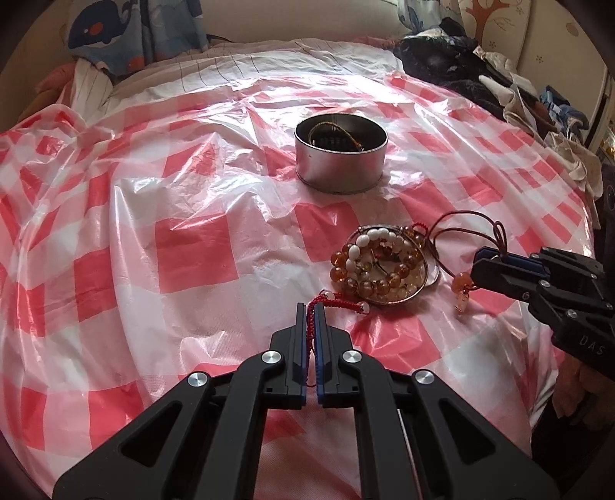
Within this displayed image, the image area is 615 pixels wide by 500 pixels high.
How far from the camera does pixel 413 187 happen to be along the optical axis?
0.231 m

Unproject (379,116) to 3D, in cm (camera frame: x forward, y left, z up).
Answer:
(33.1, -12.2, 21.9)

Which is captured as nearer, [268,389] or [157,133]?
[268,389]

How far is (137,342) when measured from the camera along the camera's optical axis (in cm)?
10.0

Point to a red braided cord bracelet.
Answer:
[338,302]

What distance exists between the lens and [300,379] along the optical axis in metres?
0.073

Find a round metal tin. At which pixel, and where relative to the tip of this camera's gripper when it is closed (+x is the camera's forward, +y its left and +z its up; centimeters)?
[340,154], offset (6.4, -3.1, 11.9)

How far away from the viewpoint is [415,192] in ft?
0.746

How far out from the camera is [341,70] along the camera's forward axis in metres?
0.581

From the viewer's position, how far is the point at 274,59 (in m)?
0.549

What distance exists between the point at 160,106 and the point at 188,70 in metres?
0.324

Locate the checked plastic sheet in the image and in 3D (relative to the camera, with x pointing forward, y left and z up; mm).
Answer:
(192, 246), at (154, 80, 3)

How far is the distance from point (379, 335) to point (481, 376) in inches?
3.18

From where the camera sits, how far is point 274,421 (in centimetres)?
9.3

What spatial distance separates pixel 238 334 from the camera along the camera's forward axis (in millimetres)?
133

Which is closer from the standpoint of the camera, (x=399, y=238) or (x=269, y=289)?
(x=269, y=289)

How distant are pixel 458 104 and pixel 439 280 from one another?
52.1cm

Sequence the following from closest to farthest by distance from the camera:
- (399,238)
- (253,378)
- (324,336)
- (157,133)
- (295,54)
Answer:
(253,378) < (324,336) < (399,238) < (157,133) < (295,54)

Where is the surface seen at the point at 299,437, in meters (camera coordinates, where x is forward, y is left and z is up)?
(0.088, 0.003, -0.090)

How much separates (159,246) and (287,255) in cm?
9.4
